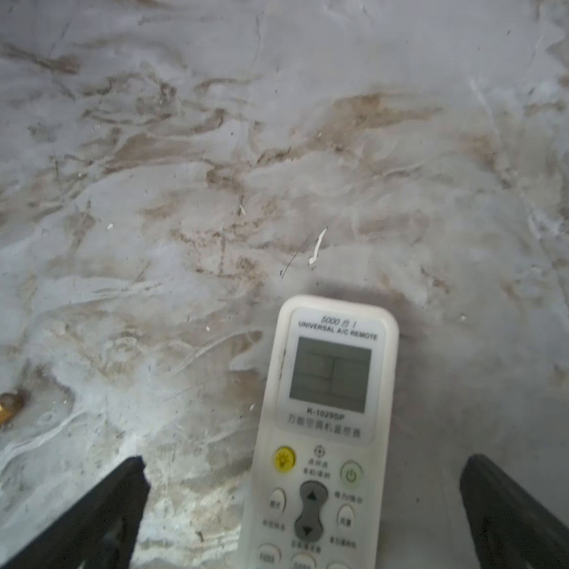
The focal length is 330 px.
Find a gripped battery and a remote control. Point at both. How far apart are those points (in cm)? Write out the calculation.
Gripped battery: at (5, 406), depth ≈ 15.0 cm
Remote control: at (308, 535), depth ≈ 11.9 cm
Gap across the image ≈ 14.3 cm
Depth gap = 15.0 - 11.9 = 3.1 cm
Distance = √(gap across the image² + depth gap²) = √(14.3² + 3.1²) = 14.6 cm
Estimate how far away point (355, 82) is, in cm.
17.9
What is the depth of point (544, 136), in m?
0.163
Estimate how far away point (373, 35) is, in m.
0.184
